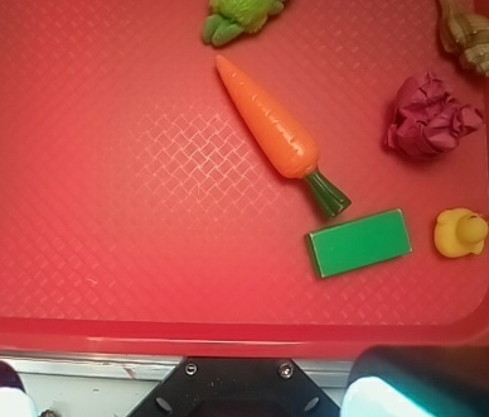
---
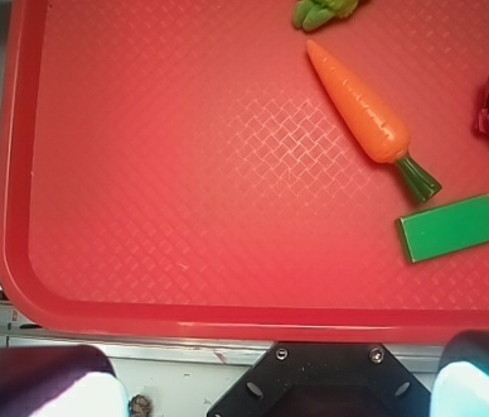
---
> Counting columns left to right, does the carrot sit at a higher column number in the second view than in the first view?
yes
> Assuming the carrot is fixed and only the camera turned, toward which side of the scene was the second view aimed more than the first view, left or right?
left
